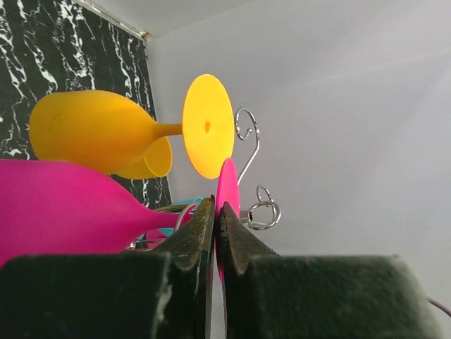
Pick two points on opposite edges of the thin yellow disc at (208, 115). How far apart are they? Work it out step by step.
Physical span ≈ 7.3 cm
Endpoints: (208, 74), (208, 178)
Span in the image = 178 - 74 = 104 px
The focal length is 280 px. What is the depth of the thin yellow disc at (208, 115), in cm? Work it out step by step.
Depth = focal length · physical span / span in the image = 280 · 7.3 / 104 = 19.7 cm
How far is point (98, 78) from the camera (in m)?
0.58
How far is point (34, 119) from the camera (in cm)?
25.1
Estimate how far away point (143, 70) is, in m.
0.74
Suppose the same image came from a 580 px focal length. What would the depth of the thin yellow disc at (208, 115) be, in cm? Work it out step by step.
Depth = focal length · physical span / span in the image = 580 · 7.3 / 104 = 40.7 cm
